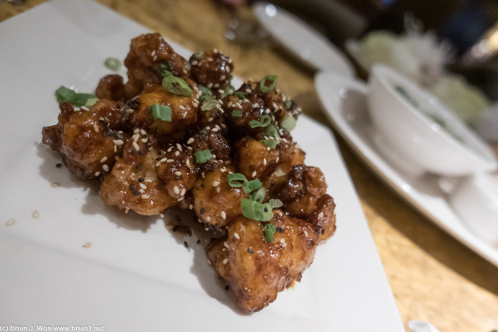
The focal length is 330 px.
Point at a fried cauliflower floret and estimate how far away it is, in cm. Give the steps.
Position in the image: (262, 258)
Endpoints: (221, 276), (318, 229)
Size in pixels = √((318 - 221)² + (276 - 229)²) = 108 px
Actual size ≈ 4.6 cm
Distance = focal length × actual size / size in pixels = 330 × 4.6 / 108 = 14.1 cm
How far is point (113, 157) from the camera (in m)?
0.145
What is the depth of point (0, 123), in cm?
13.7
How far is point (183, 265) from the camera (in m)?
0.149
